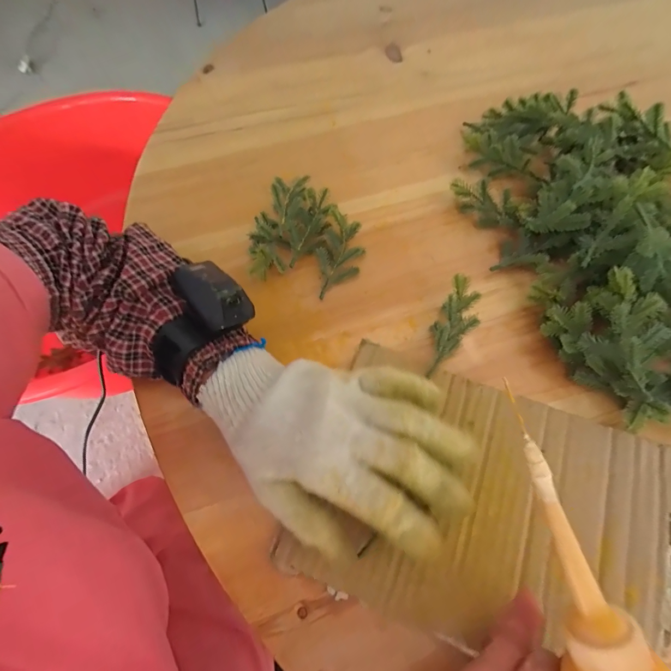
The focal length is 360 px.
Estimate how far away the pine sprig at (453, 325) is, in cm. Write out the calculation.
Endpoints: (468, 286), (425, 376)
Physical size: about 8.2 cm
Size in the image = sqrt((468 - 425)^2 + (376 - 286)^2) = 100 px
Distance = focal length * physical size / size in the image = 360 * 8.2 / 100 = 29.5 cm
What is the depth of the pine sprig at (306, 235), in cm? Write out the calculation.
Endpoints: (321, 188), (321, 299)
Physical size: about 10.7 cm
Size in the image = 299 - 188 = 111 px
Distance = focal length * physical size / size in the image = 360 * 10.7 / 111 = 34.7 cm
